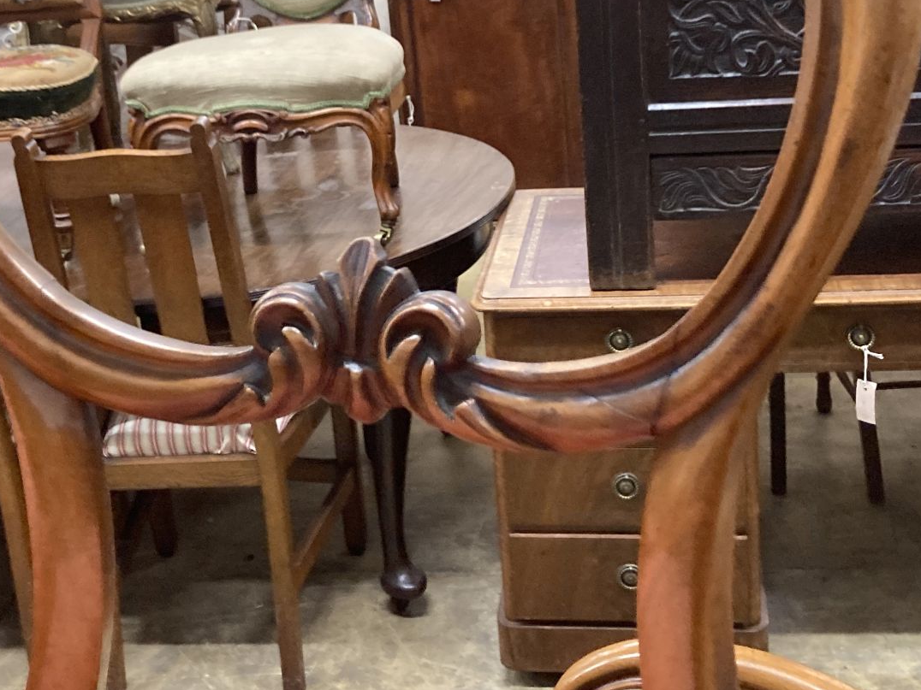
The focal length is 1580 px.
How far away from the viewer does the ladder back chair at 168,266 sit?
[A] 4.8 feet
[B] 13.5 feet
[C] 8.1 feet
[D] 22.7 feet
C
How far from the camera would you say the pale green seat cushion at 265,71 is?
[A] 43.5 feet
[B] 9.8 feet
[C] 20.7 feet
B
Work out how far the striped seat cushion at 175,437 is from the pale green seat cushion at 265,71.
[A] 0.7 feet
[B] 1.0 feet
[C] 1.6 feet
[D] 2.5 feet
D
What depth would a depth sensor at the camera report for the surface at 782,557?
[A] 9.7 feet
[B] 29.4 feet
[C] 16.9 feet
A
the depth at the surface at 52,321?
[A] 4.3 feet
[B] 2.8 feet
A
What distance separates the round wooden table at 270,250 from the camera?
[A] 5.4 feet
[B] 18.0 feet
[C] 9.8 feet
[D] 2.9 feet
C
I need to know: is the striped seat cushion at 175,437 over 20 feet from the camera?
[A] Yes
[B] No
B
